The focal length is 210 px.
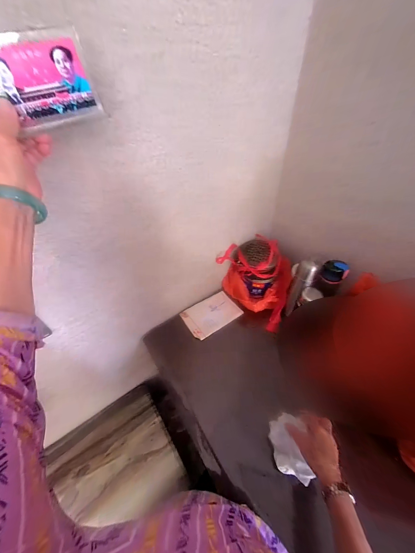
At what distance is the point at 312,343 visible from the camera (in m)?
0.595

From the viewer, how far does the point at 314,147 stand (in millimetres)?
567

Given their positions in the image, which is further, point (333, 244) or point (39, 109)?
point (333, 244)

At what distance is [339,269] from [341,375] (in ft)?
0.907

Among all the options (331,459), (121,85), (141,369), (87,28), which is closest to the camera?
(87,28)

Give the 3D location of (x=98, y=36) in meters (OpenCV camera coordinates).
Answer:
(-0.152, -0.335, 0.298)

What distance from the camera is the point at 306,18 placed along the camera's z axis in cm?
44.5

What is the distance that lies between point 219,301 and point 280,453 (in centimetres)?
45.7

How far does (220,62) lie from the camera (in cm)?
40.5

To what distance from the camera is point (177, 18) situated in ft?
1.100

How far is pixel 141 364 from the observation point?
89.6cm

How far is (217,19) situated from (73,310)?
645 mm

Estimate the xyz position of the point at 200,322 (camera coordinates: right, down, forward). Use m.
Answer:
(-0.023, 0.160, 0.737)

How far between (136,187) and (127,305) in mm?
331

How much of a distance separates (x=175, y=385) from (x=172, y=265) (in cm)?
37.9

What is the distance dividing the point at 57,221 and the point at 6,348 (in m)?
0.257

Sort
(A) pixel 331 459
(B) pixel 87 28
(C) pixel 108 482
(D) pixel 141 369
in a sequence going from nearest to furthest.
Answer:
(B) pixel 87 28 < (A) pixel 331 459 < (C) pixel 108 482 < (D) pixel 141 369

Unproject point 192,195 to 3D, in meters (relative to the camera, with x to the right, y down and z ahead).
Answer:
(-0.039, -0.207, 0.541)

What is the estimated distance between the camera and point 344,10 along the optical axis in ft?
1.476

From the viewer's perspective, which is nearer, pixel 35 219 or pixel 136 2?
pixel 35 219

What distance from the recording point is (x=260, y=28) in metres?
0.408

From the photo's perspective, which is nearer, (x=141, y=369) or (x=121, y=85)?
(x=121, y=85)

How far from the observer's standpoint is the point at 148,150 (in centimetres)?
42.5
